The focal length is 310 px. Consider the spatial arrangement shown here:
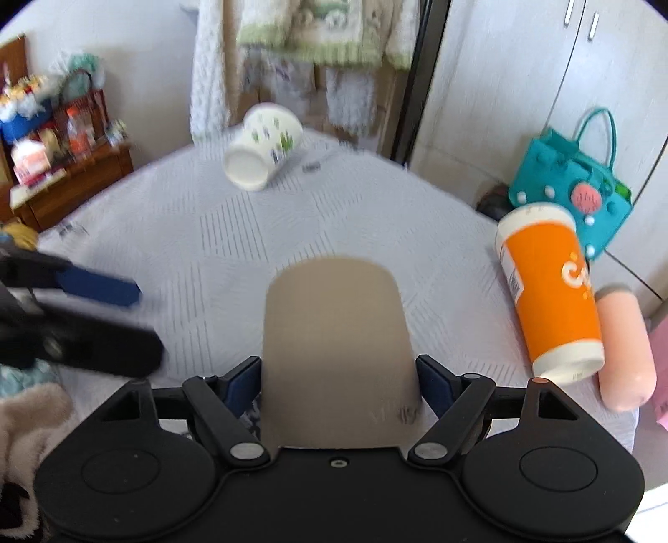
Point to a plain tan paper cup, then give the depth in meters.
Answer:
(338, 347), 0.111 meters

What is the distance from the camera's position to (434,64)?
68.4 cm

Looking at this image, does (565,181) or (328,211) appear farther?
(565,181)

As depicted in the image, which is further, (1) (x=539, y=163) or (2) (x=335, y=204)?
(1) (x=539, y=163)

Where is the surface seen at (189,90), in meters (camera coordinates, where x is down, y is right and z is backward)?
(-0.911, -0.663, -1.077)

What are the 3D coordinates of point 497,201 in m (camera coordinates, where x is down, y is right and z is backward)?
(-0.230, 0.414, -0.695)

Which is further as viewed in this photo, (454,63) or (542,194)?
(454,63)

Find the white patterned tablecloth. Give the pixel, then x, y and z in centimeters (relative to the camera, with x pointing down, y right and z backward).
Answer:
(217, 234), at (-4.9, -10.1, -25.0)

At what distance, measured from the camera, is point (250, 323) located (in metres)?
0.201

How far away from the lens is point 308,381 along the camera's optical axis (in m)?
0.103

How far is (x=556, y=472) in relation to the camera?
0.041 metres

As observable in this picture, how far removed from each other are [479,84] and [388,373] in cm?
88.8

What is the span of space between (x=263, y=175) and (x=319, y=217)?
0.233 feet

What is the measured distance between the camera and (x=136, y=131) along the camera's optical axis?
100.1 cm

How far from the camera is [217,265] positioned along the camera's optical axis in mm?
229

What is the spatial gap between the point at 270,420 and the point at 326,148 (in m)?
0.346

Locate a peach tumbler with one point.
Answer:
(624, 351)

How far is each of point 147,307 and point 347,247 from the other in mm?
166

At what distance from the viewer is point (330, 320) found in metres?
0.118

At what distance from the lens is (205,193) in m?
0.285
